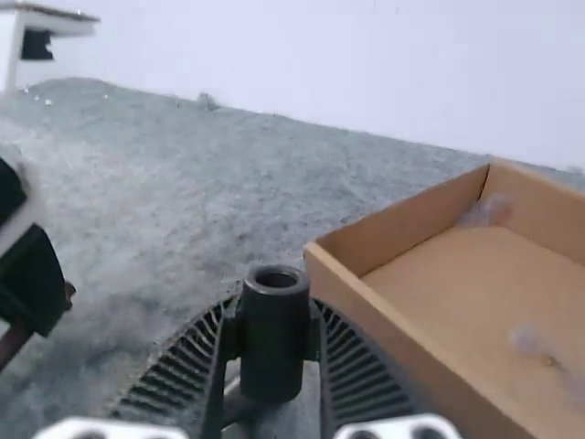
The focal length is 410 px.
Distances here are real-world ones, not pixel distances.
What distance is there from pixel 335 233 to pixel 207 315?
109 millimetres

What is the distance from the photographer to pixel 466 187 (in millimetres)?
260

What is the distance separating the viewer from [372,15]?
0.381m

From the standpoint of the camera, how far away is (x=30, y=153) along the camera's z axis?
38.4 cm

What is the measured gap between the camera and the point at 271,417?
0.549ft

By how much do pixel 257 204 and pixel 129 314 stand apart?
12.6 centimetres

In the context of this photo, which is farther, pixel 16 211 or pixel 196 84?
pixel 196 84

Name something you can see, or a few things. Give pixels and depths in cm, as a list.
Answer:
- black sleeve [272,324]: 10.9 cm

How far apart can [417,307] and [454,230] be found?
3.11 inches

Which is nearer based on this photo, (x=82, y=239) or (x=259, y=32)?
(x=82, y=239)

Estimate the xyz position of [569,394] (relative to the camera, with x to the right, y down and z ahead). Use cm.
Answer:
(11.1, 7.2, 17.1)

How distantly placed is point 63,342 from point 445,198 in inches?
8.67

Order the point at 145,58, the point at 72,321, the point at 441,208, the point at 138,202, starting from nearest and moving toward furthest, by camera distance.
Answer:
1. the point at 72,321
2. the point at 441,208
3. the point at 138,202
4. the point at 145,58

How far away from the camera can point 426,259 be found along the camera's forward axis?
0.246m

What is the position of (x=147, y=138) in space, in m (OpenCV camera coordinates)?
(-0.156, -0.083, 0.420)

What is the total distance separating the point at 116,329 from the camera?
0.667 ft

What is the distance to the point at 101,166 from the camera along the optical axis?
0.362 meters

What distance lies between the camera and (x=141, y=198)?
0.314 meters
